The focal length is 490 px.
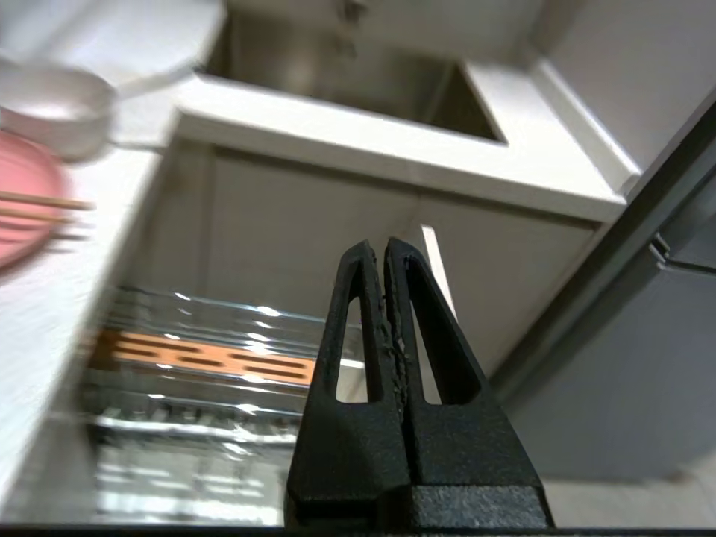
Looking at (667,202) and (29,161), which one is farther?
(667,202)

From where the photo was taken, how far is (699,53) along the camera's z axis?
0.675 meters

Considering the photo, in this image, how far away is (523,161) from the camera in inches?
29.53

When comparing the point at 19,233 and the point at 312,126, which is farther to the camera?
the point at 312,126

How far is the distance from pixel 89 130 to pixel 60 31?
0.324 metres

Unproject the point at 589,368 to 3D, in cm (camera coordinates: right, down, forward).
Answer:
(43.6, 18.9, 93.3)

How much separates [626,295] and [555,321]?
0.185 m

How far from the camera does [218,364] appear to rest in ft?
2.203

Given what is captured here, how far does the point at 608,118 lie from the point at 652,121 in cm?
10.8

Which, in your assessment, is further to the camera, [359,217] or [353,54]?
[353,54]

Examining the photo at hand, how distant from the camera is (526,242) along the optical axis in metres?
0.810

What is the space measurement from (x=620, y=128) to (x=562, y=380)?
47.3cm

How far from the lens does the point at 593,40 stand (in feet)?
3.018

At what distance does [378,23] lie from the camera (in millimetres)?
1088

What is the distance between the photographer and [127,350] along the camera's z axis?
0.648 meters

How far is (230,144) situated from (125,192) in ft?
0.671

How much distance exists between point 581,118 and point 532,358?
18.98 inches

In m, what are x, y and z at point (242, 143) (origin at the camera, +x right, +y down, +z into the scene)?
(-0.156, -0.166, 0.639)

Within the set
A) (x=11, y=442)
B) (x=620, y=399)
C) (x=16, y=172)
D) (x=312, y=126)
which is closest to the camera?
(x=11, y=442)

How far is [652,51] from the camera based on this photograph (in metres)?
0.764

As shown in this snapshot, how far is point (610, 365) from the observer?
927 millimetres

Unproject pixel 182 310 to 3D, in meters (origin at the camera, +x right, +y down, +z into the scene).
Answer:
(-0.290, 0.069, 0.781)

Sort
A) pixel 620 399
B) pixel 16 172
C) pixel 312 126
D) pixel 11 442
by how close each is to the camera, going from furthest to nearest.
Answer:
pixel 620 399, pixel 312 126, pixel 16 172, pixel 11 442
